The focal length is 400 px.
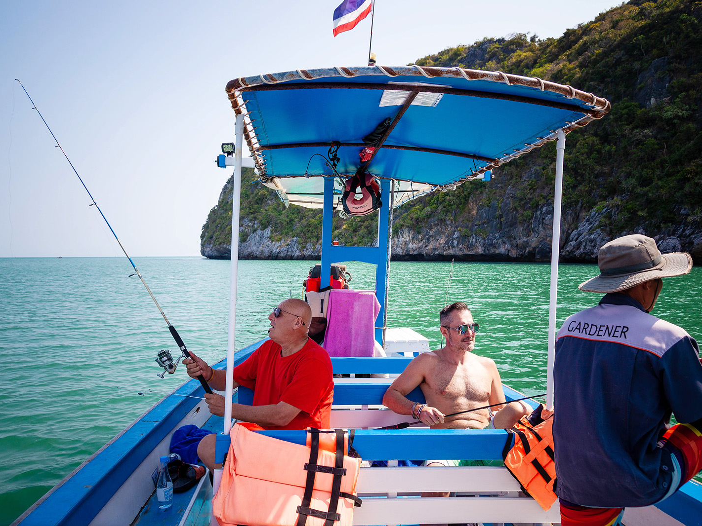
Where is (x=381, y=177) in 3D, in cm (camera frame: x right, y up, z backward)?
(38, 108, -511)

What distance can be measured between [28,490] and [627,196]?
45.0 metres

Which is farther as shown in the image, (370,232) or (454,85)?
(370,232)

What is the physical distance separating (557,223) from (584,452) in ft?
5.49

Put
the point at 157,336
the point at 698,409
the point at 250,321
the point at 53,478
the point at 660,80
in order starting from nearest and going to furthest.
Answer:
the point at 698,409, the point at 53,478, the point at 157,336, the point at 250,321, the point at 660,80

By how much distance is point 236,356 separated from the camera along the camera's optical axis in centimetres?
538

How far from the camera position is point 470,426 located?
266 centimetres

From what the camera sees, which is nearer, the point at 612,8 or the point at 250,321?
the point at 250,321

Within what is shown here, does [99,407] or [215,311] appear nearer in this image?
[99,407]

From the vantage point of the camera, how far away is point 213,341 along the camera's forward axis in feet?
40.7

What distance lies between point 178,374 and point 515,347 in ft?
25.1

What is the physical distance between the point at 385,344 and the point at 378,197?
6.83ft

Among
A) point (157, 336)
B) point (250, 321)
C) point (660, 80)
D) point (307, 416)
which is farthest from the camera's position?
point (660, 80)

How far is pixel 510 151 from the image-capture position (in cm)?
335

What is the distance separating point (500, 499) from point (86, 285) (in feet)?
124

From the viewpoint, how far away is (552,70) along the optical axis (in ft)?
164

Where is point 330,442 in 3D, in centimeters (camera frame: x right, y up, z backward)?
(-9, -77, -173)

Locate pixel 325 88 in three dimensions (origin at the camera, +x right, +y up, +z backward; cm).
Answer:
(-15, 103, -238)

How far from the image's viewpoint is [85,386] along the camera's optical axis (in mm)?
7765

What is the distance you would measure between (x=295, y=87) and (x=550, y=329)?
7.54 ft

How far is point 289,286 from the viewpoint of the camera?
26898 mm

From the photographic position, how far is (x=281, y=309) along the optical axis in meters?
2.34

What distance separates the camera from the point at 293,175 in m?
4.83
